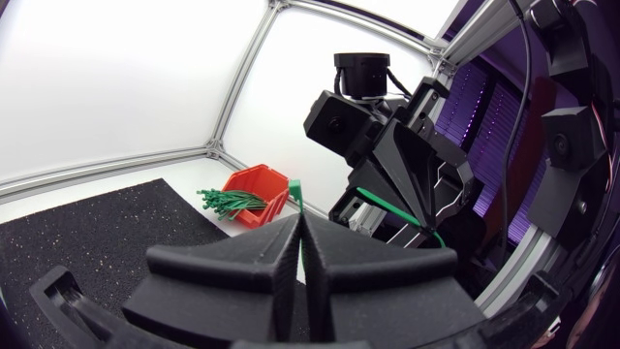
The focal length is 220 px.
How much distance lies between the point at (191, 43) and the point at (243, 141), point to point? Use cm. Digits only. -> 46.9
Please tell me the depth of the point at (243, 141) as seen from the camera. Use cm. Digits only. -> 92.3
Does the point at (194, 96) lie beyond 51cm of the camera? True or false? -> True.
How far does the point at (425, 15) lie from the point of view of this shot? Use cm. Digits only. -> 48.1
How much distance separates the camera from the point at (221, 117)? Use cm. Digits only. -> 90.7
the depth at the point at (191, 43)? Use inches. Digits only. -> 22.7
